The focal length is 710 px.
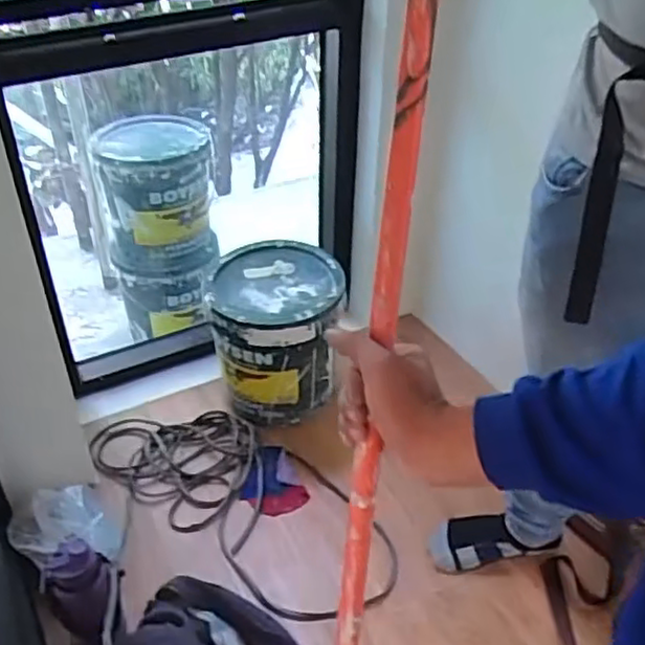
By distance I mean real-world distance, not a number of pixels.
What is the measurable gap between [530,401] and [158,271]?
167.6cm

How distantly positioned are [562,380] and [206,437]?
51.35 inches

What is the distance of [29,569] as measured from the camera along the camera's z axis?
1.252 m

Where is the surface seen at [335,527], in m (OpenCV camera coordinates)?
(0.026, 0.433, 1.504)

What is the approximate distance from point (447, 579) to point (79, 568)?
0.680 m

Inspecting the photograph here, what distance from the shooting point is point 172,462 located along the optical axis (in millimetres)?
1594

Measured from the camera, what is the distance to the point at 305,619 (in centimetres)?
128.9

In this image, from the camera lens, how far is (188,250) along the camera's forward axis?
2.024 meters

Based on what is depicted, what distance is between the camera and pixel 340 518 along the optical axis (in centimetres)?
152.8

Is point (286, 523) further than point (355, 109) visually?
No

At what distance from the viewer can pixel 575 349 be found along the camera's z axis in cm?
95.9

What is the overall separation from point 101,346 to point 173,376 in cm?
66.5

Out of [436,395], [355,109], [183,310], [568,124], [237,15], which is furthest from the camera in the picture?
[183,310]

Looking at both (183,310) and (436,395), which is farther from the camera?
(183,310)

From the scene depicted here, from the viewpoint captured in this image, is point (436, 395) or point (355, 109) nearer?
point (436, 395)

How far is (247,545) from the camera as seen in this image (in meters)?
1.433

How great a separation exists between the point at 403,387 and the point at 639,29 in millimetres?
431

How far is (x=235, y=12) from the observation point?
1.451 m

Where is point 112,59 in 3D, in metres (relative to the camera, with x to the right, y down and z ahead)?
(-0.429, -0.537, 1.430)

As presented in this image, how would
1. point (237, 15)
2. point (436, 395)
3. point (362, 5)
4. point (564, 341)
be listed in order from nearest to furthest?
point (436, 395) → point (564, 341) → point (237, 15) → point (362, 5)

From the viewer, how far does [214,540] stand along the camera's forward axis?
146.5cm

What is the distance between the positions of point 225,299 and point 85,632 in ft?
2.348

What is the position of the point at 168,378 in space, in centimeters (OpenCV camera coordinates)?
(-40.4, 14.6, 183.1)
